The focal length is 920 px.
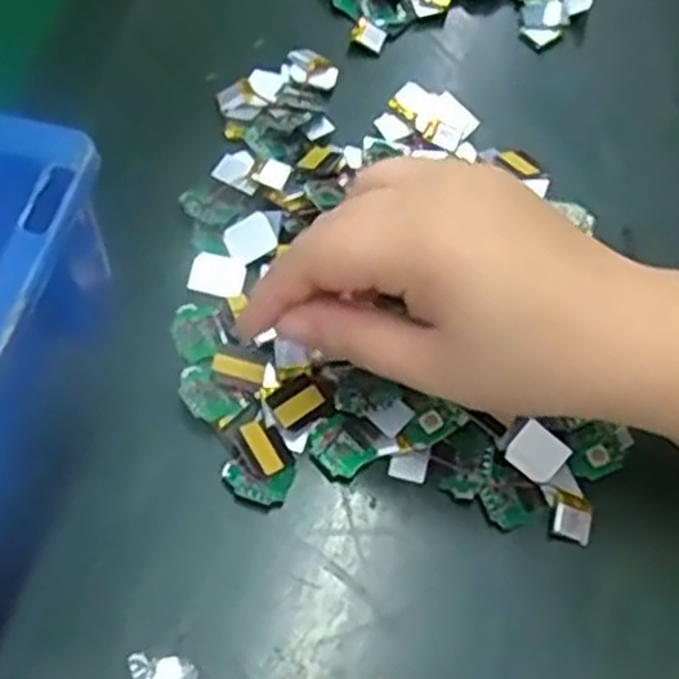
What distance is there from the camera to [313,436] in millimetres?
352

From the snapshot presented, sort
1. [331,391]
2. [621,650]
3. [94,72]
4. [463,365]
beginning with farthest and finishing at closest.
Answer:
[94,72] > [331,391] > [621,650] > [463,365]

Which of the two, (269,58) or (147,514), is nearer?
(147,514)

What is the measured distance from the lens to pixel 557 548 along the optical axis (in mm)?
341

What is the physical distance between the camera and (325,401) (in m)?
0.357

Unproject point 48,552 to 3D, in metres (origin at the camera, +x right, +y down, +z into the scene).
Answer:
(-0.103, 0.075, 0.317)

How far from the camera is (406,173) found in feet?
1.031

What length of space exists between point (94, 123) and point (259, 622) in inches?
9.12

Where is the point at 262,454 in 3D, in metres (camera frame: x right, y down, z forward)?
(-0.029, 0.043, 0.346)

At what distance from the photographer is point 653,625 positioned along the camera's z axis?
33.1cm

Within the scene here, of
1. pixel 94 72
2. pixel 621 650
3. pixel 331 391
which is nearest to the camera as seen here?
pixel 621 650

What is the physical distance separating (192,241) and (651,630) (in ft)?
0.768

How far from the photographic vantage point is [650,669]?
32.5 centimetres

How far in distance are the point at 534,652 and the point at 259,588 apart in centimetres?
10.1

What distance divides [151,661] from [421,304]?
15.4 centimetres

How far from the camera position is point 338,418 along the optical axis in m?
0.353

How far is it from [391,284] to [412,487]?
95 mm

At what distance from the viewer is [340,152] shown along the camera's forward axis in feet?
1.372

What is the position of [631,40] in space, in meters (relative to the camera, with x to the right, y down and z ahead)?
(0.146, -0.149, 0.475)

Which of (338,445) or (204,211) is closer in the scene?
(338,445)

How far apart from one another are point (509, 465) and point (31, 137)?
20.6 centimetres

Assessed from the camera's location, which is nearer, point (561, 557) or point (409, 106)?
point (561, 557)

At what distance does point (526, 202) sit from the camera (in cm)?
30.6
